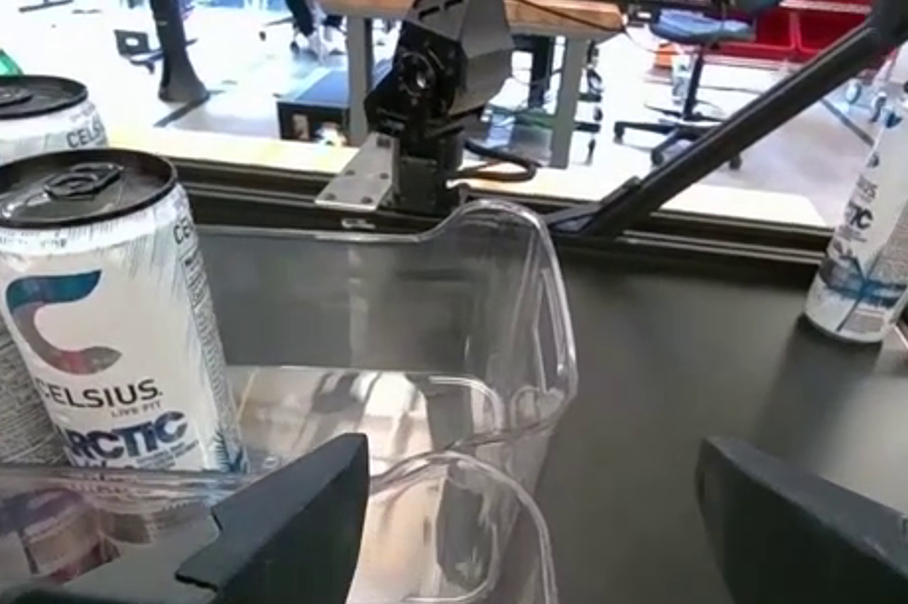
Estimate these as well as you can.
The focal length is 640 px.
How far from the tips of my gripper is the silver can at 12,115? Reply in plain English.
Distance from the fingertips to the silver can at 12,115: 9.3 inches.
